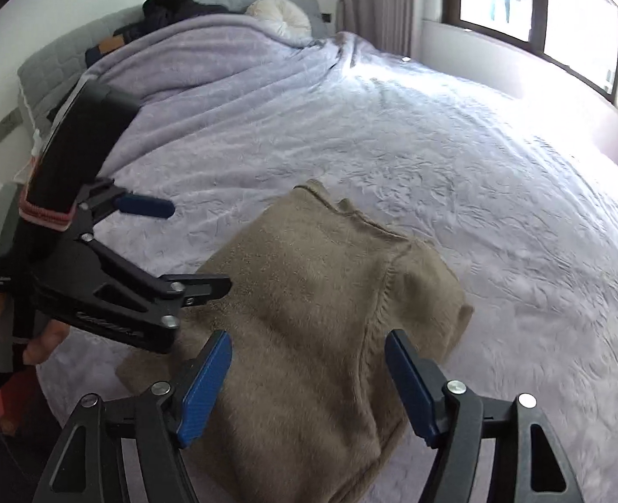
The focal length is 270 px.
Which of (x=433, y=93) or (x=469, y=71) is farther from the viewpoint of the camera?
(x=469, y=71)

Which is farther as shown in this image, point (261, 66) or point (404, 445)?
point (261, 66)

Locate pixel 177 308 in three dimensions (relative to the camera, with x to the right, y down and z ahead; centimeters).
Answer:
(-5.7, 2.4, 10.5)

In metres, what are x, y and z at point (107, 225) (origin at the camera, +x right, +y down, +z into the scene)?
(-0.286, -0.041, 0.301)

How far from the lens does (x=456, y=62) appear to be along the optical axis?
3.820 ft

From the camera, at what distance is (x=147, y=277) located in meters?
0.100

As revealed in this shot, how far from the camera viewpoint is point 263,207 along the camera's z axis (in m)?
0.301

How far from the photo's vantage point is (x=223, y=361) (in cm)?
9.8

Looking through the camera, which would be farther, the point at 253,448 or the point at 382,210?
the point at 382,210

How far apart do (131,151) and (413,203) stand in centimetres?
53.1

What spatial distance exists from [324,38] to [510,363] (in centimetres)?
142.1

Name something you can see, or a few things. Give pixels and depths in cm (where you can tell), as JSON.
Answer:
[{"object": "tan knitted sweater", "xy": [314, 308]}, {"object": "bed", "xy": [488, 195], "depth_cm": 30.3}]

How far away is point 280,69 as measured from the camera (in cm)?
69.6

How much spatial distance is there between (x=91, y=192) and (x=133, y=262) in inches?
5.69

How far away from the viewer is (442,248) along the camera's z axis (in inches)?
9.65

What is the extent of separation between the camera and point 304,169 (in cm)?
35.5

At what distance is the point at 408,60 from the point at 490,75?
22.44 inches

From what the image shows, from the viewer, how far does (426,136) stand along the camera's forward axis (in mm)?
425
